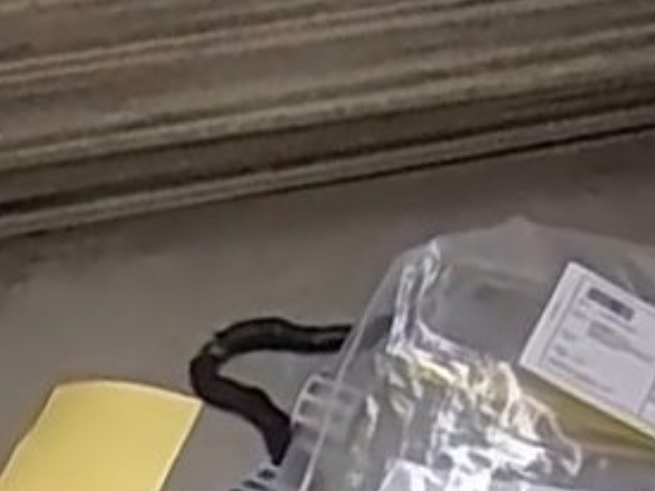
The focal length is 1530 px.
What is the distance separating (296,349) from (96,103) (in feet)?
0.580

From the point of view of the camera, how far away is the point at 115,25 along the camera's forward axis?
851 mm

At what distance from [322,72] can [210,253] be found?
0.503 feet

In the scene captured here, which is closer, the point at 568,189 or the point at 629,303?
the point at 629,303

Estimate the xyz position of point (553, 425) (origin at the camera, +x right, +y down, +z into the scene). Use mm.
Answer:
(103, 83, 713)

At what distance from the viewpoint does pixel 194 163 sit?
35.86 inches

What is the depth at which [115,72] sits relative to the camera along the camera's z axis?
33.45 inches

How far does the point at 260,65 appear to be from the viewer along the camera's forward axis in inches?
35.11

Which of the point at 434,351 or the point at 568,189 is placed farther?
the point at 568,189

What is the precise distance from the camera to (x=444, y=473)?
0.706 m

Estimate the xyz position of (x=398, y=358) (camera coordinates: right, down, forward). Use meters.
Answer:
(0.033, 0.053, 0.720)

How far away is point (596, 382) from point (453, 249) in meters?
0.092

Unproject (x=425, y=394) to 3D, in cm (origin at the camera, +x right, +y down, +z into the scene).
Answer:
(4.5, 6.9, 71.4)

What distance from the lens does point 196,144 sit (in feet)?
2.945

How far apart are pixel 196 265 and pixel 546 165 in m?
0.230

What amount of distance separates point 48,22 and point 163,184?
0.127 m

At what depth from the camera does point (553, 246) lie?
0.753 meters

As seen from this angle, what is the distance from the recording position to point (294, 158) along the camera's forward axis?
0.927 metres

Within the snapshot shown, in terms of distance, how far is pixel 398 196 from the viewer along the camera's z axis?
38.74 inches

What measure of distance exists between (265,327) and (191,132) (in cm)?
12.2
